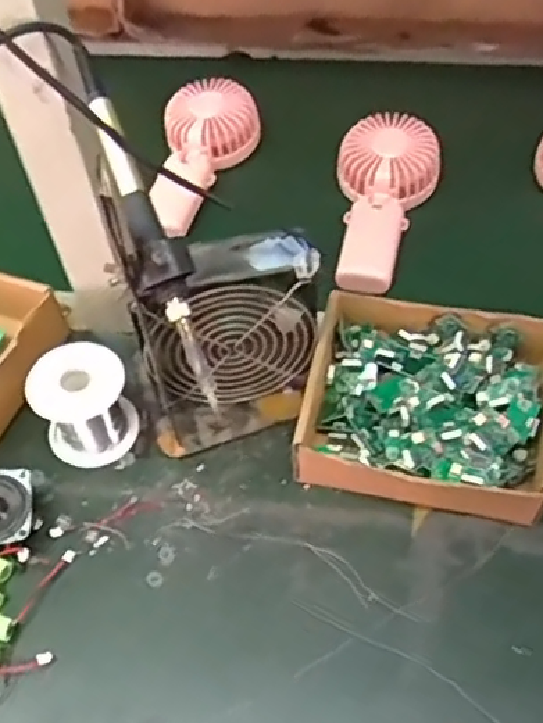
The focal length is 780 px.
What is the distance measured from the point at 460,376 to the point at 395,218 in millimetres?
178

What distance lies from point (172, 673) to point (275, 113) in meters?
0.54

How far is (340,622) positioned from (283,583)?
44 millimetres

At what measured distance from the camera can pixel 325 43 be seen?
81.7 cm

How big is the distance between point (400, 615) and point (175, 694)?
0.476 ft

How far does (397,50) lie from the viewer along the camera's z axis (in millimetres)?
795

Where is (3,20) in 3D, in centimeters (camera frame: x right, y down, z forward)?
(-14.3, -18.1, 42.6)

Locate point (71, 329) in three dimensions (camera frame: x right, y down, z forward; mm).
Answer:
(-158, -25, 618)

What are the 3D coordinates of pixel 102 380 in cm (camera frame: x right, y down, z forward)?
(-11.5, 1.4, 52.8)

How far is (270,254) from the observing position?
0.50m

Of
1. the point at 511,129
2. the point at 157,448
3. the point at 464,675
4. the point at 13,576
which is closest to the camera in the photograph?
the point at 464,675

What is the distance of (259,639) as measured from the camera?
46.9cm

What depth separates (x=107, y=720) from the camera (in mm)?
449

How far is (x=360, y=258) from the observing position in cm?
62.3

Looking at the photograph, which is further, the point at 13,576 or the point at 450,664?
the point at 13,576

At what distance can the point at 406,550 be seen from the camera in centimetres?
50.2

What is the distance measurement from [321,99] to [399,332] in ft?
1.08

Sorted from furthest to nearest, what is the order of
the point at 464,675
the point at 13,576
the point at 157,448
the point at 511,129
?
the point at 511,129 → the point at 157,448 → the point at 13,576 → the point at 464,675

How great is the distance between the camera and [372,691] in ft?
1.47

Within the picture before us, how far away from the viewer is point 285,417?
1.830 ft

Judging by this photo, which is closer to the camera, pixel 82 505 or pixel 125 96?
pixel 82 505

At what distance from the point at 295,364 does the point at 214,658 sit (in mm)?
206

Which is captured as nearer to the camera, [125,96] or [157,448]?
[157,448]
